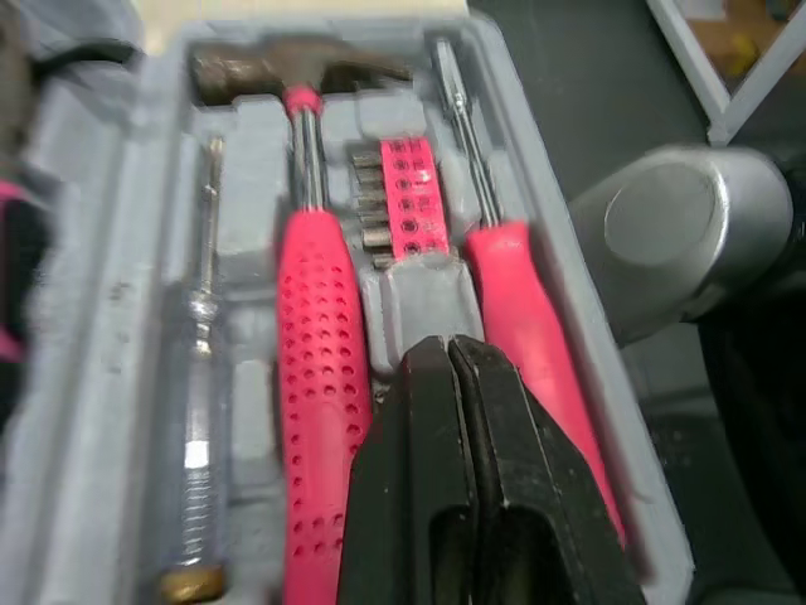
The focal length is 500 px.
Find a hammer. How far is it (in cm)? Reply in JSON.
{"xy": [315, 352], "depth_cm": 12.0}
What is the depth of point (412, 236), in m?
0.14
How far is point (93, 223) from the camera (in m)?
0.14
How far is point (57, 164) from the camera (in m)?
0.15
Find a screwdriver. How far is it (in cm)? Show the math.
Position in the image: (529, 315)
Edges: (481, 308), (543, 287)
Apparent size = √((543 − 481)² + (308 − 287)²) = 65 px
True size ≈ 1.7 cm
Depth = focal length × true size ÷ apparent size = 500 × 1.7 ÷ 65 = 13.1 cm
